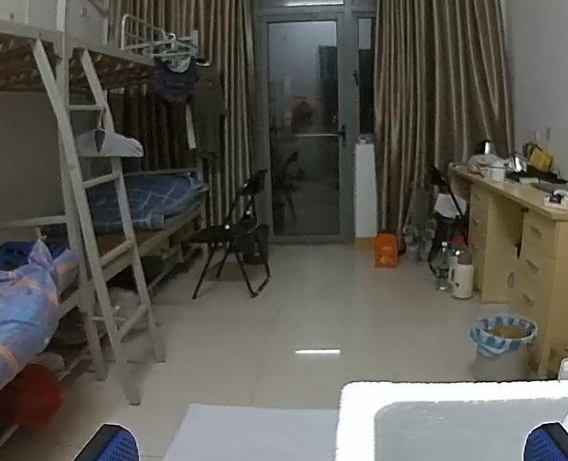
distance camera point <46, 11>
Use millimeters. approximately 2793 mm
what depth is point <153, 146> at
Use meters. approximately 3.765 m
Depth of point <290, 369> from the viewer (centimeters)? approximately 199.5 cm
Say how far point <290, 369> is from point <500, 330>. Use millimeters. approximately 914 mm
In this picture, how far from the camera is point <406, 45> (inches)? approximately 133.9 in
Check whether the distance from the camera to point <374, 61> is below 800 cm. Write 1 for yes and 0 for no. 1
